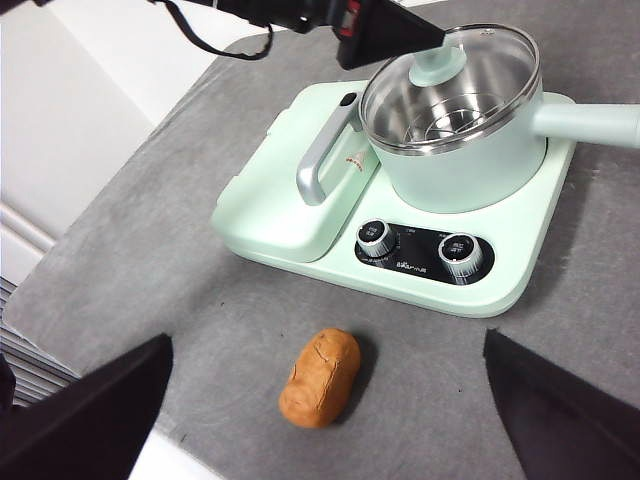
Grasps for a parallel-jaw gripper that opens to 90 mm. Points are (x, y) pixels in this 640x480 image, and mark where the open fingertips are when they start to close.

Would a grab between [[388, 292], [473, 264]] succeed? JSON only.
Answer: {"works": false, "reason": "finger_hits_object"}

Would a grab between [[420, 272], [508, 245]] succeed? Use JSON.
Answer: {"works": true}

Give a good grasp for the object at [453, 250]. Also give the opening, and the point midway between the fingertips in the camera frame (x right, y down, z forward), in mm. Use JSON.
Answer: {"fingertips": [[431, 268], [493, 247]], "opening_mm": 53, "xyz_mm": [114, 17, 383]}

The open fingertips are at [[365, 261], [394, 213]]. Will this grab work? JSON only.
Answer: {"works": false, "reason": "blocked"}

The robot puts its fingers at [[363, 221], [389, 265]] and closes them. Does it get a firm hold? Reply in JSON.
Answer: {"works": true}

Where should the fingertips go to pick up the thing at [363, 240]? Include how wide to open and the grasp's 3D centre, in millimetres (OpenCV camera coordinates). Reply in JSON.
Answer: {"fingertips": [[349, 248], [407, 241]], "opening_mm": 59, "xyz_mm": [47, 6, 432]}

